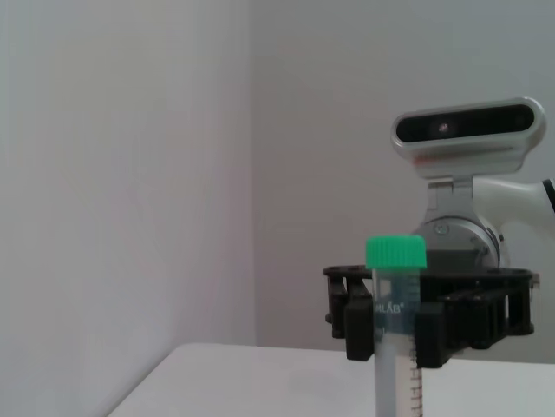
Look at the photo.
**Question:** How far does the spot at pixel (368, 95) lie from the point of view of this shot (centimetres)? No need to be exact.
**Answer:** 90 centimetres from the camera.

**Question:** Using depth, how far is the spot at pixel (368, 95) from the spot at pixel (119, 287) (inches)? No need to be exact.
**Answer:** Straight line: 21 inches.

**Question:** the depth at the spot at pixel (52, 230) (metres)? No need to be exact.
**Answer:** Approximately 0.50 metres.

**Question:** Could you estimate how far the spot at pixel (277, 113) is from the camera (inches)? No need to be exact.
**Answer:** 37 inches from the camera.

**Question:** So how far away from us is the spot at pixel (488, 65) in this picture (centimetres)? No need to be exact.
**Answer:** 84 centimetres or so.

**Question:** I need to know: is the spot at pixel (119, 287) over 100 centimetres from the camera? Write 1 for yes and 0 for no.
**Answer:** 0

